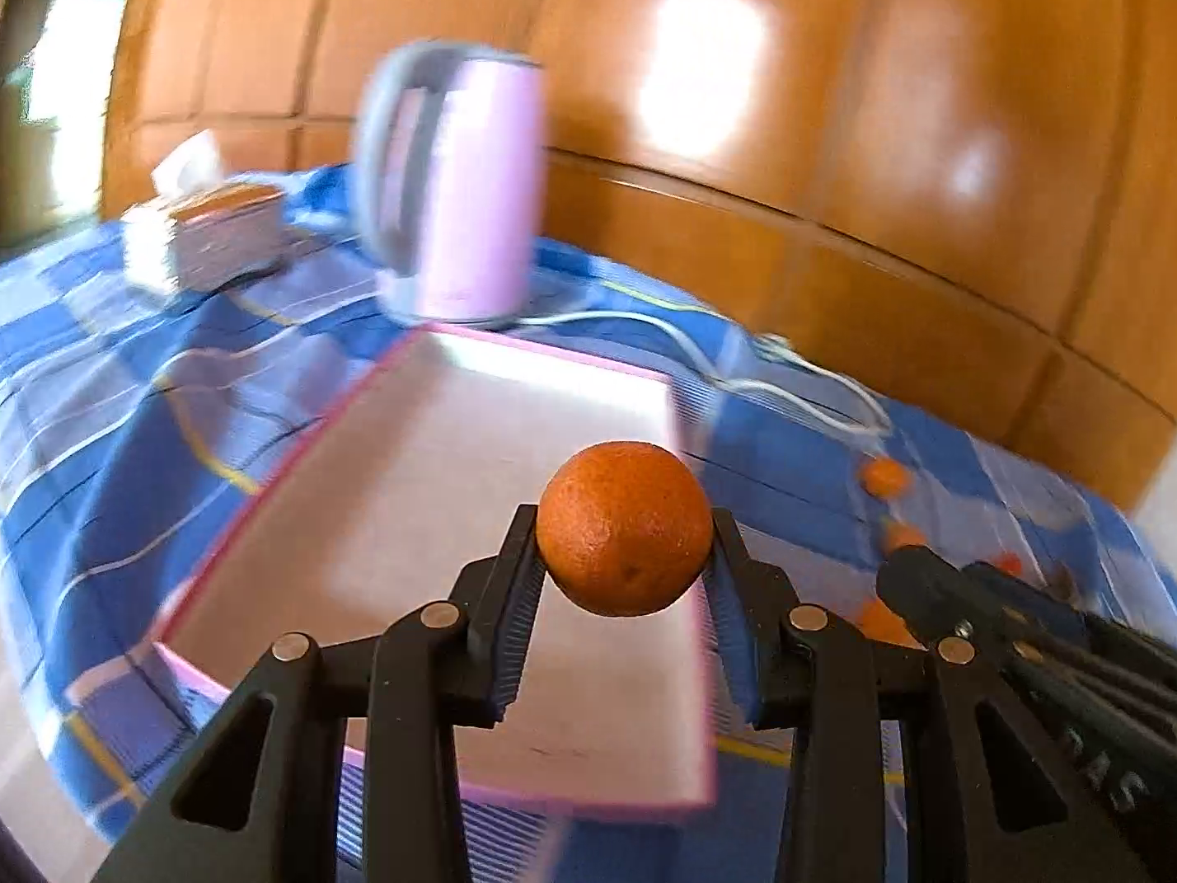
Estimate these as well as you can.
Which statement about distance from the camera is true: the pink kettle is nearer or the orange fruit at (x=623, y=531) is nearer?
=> the orange fruit is nearer
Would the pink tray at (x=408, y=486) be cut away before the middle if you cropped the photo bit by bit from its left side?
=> yes
